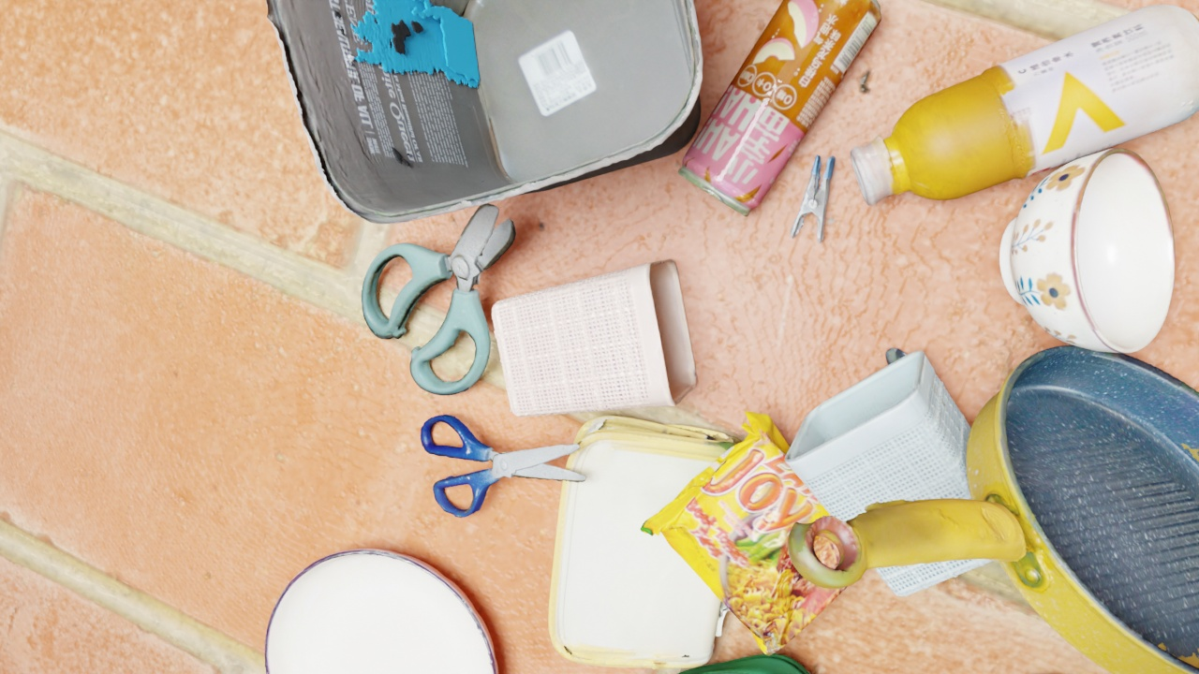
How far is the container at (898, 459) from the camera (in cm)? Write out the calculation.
Edges: (845, 389), (960, 574)
Actual size ≈ 13.3 cm
Size in the image = √((960 − 845)² + (574 − 389)²) = 218 px
Focal length ≈ 860 px
Depth = focal length × actual size ÷ size in the image = 860 × 13.3 ÷ 218 = 52.5 cm
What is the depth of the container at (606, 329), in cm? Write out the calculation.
Edges: (500, 363), (688, 326)
Actual size ≈ 12.7 cm
Size in the image = √((688 − 500)² + (363 − 326)²) = 192 px
Depth = focal length × actual size ÷ size in the image = 860 × 12.7 ÷ 192 = 56.9 cm
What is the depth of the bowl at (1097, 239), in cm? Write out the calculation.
Edges: (1110, 148), (1110, 352)
Actual size ≈ 11.9 cm
Size in the image = 352 − 148 = 204 px
Depth = focal length × actual size ÷ size in the image = 860 × 11.9 ÷ 204 = 50.2 cm
